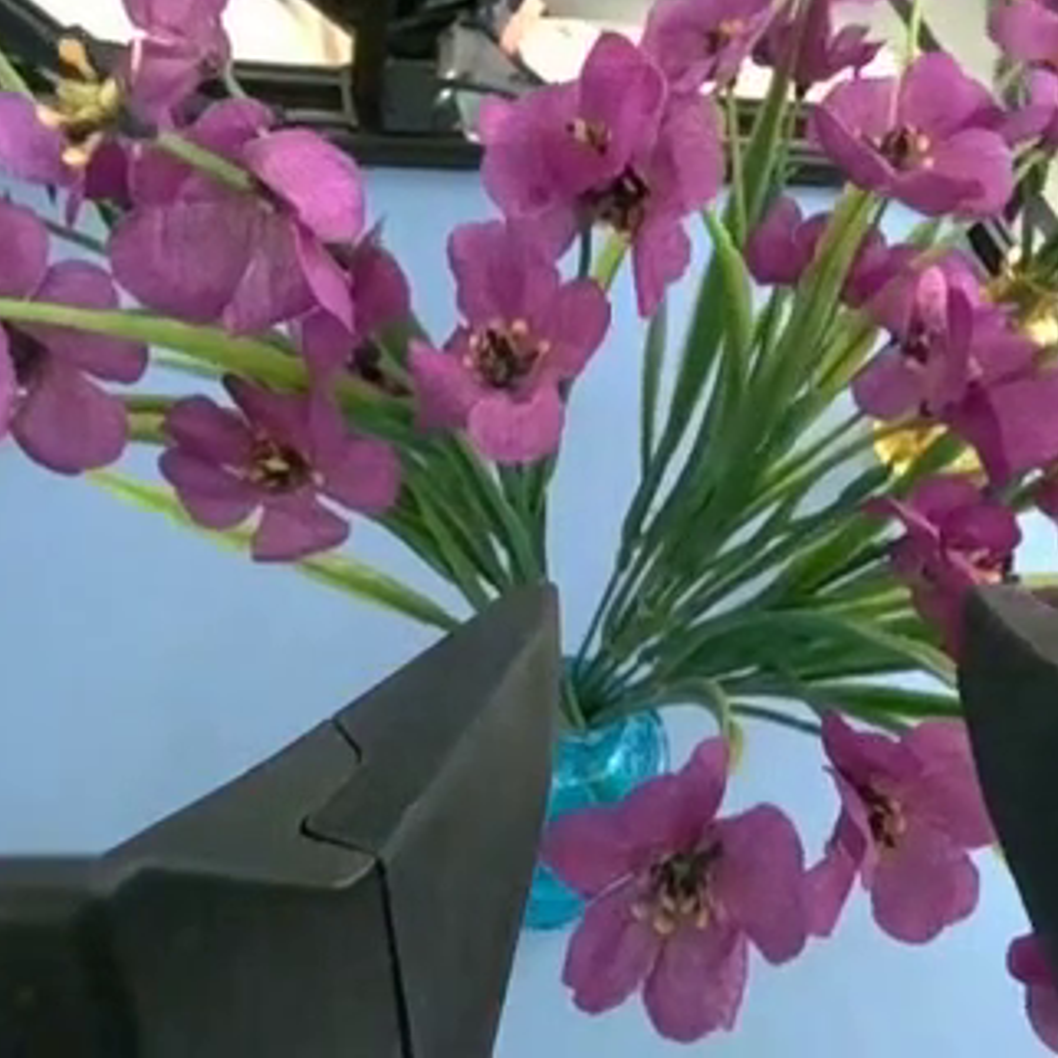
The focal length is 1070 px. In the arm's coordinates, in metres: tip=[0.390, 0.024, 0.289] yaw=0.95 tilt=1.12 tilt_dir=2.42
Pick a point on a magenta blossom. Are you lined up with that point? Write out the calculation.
Magenta blossom: at (685, 875)
Going straight down, the gripper lands at: (729, 755)
Gap right in the picture ≈ -0.001 m
Gap up in the picture ≈ -0.008 m
Picture right, in the arm's axes = (cos(yaw), sin(yaw)) = (cos(0.95), sin(0.95)) = (0.582, 0.813)
Picture up, in the arm's axes = (-sin(yaw), cos(yaw)) = (-0.813, 0.582)
Move = gap right × picture right + gap up × picture up = -0.001 × (0.582, 0.813) + (-0.008) × (-0.813, 0.582) = (0.006, -0.005) m
Target = tip + move = (0.390, 0.024) + (0.006, -0.005) = (0.396, 0.019) m
Distance to move = √(0.006² + (-0.005)²) = 0.008 m
Lined up (within 0.02 m)? 0.008 < 0.02, so yes
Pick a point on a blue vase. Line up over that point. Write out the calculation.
Blue vase: at (606, 760)
Going straight down, the gripper lands at: (729, 755)
Gap right in the picture ≈ 0.007 m (measured parallel to the ground, though from here the point appears left of the landing spot)
Gap up in the picture ≈ 0.088 m
Picture right, in the arm's axes = (cos(yaw), sin(yaw)) = (cos(0.95), sin(0.95)) = (0.582, 0.813)
Picture up, in the arm's axes = (-sin(yaw), cos(yaw)) = (-0.813, 0.582)
Move = gap right × picture right + gap up × picture up = 0.007 × (0.582, 0.813) + 0.088 × (-0.813, 0.582) = (-0.067, 0.057) m
Target = tip + move = (0.390, 0.024) + (-0.067, 0.057) = (0.323, 0.081) m
Distance to move = √((-0.067)² + 0.057²) = 0.088 m
Lined up to begin with (within 0.02 m)? 0.088 ≥ 0.02, so no
